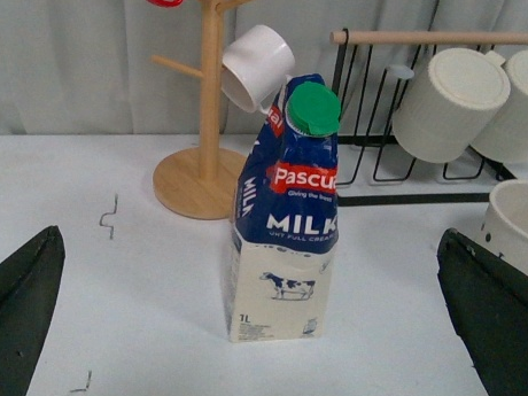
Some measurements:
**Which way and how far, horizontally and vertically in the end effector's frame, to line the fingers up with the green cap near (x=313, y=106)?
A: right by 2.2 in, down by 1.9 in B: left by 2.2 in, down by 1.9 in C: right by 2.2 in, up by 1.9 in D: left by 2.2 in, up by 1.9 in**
A

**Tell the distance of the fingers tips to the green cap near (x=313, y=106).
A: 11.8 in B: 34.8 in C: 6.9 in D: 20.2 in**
C

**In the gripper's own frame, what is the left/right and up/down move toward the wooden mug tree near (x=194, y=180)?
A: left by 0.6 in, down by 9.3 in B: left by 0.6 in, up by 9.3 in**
A

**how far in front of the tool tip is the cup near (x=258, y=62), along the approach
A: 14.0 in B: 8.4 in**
A

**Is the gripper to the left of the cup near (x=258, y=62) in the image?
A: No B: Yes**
B

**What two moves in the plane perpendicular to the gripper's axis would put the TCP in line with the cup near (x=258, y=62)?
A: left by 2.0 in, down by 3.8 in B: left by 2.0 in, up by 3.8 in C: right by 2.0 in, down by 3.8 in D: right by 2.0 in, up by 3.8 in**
C

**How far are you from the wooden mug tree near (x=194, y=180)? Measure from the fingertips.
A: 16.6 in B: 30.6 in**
A

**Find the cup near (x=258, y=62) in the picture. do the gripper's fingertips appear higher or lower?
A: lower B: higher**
A

